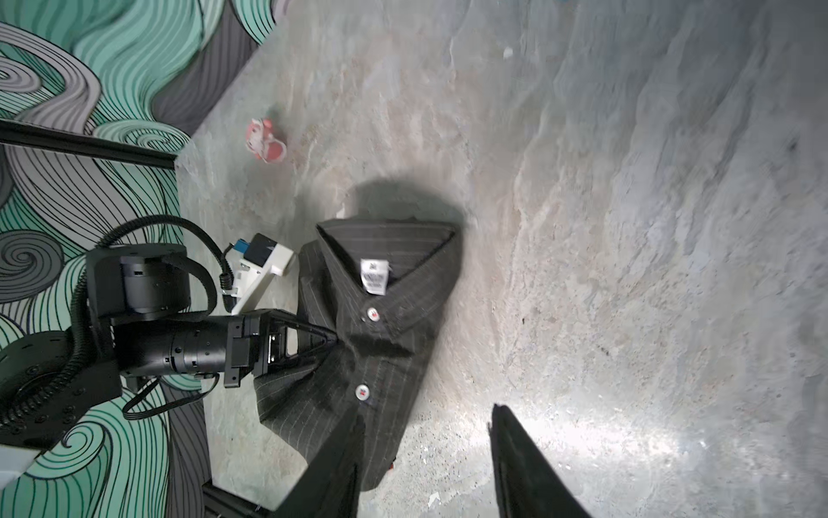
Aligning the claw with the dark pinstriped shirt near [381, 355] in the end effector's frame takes 3.5 cm to the left and 10.1 cm down.
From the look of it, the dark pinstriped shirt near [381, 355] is 25.5 cm from the camera.
